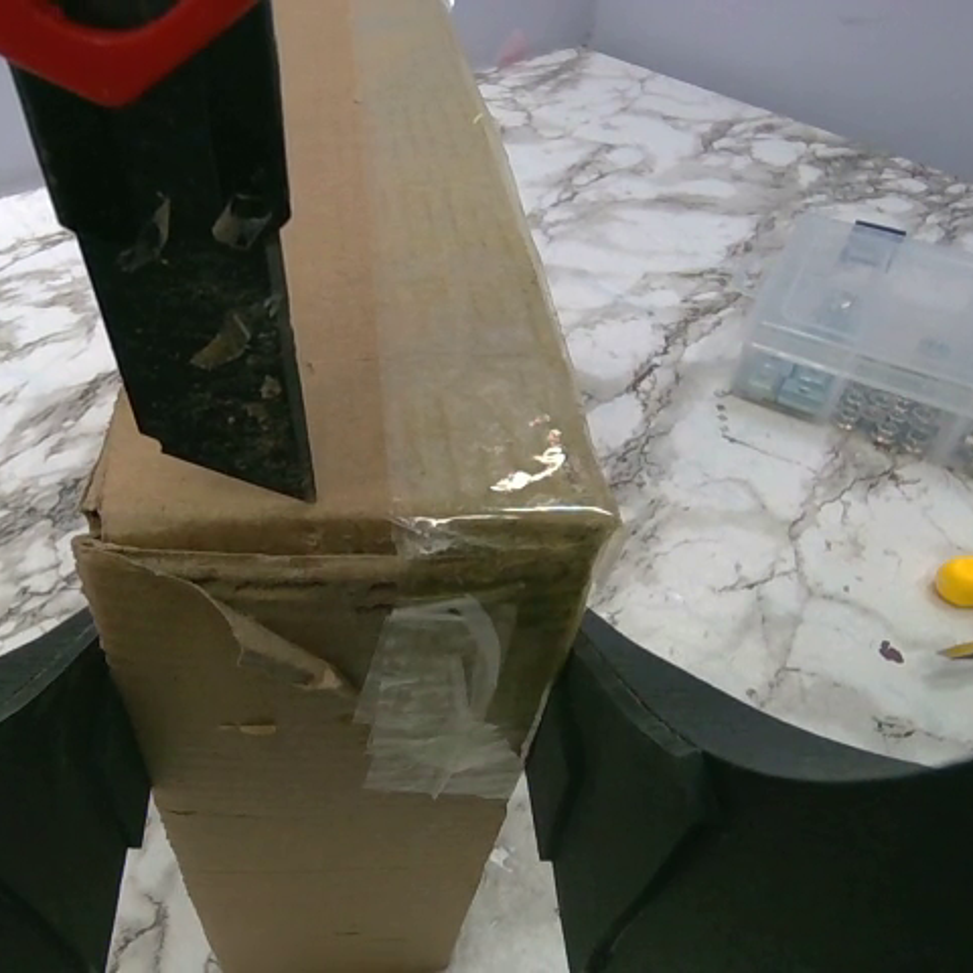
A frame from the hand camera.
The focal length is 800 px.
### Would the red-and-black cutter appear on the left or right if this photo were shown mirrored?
Right

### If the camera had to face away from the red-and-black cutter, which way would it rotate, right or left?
Right

